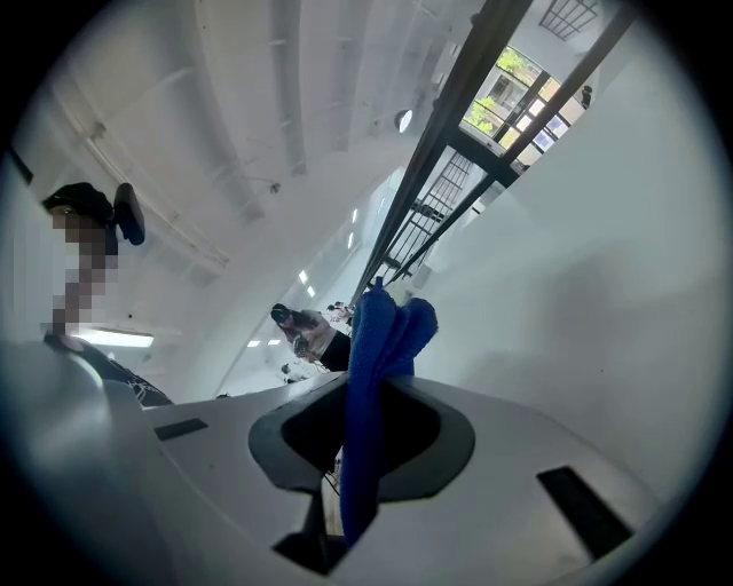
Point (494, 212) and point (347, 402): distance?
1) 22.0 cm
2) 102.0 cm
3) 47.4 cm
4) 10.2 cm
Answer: 3
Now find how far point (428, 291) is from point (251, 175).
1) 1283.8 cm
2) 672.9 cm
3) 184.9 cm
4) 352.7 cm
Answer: 4
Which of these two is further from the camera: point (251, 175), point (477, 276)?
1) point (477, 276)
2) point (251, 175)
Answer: 2
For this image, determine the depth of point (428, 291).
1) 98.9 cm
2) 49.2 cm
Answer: 2
